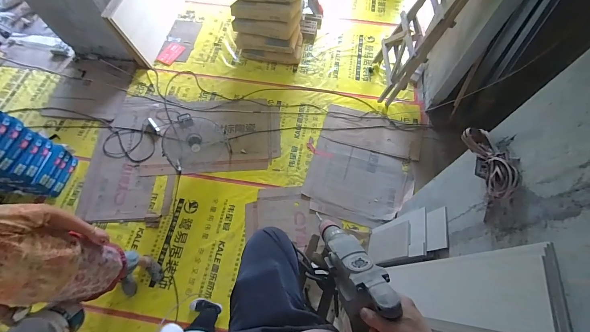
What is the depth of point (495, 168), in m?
1.06
